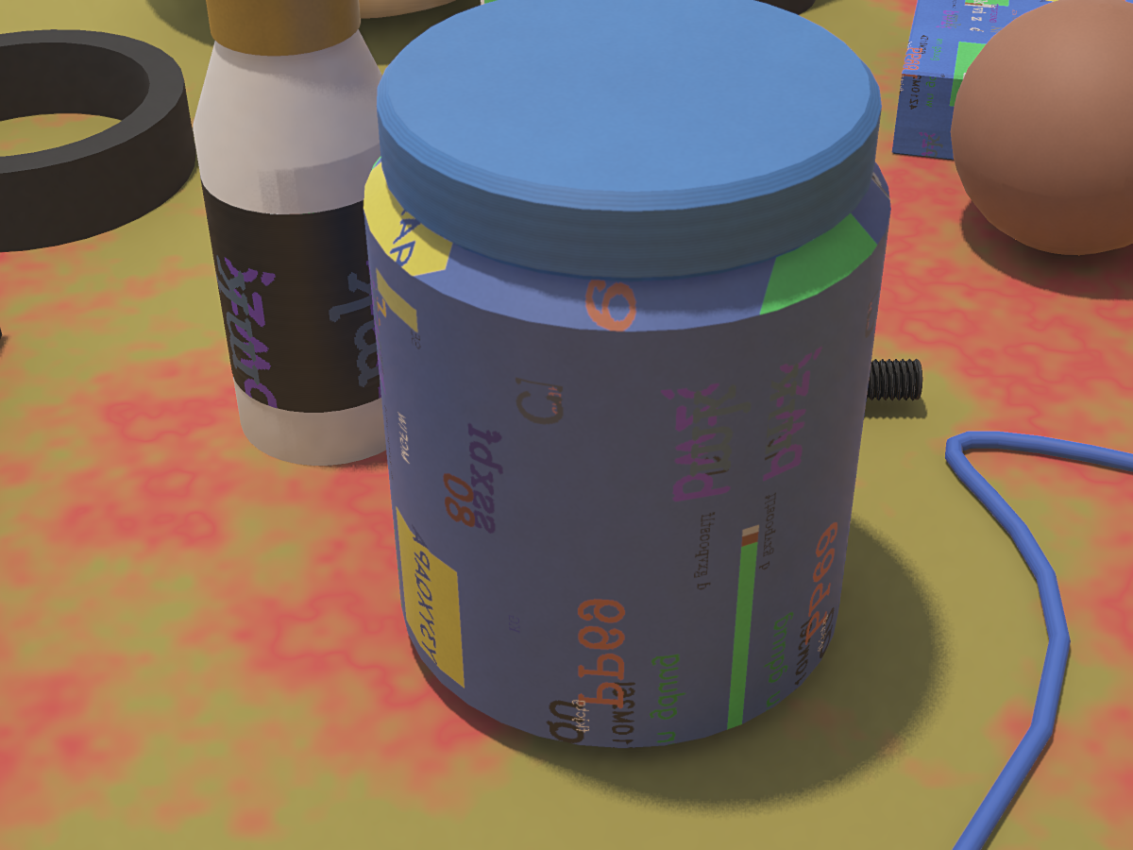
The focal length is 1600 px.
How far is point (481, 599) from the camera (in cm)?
27.7
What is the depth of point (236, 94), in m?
0.316
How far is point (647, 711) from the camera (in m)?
0.283
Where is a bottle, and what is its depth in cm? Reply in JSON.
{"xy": [294, 222], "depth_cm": 32.5}
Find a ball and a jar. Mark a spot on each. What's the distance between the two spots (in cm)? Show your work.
Ball: at (1053, 127), depth ≈ 39.3 cm
Jar: at (624, 354), depth ≈ 23.6 cm
Gap in the image plane ≈ 12.8 cm
Depth gap = 39.3 - 23.6 = 15.7 cm
Distance = sqrt(gap in the image plane^2 + depth gap^2) = sqrt(12.8^2 + 15.7^2) = 20.3 cm
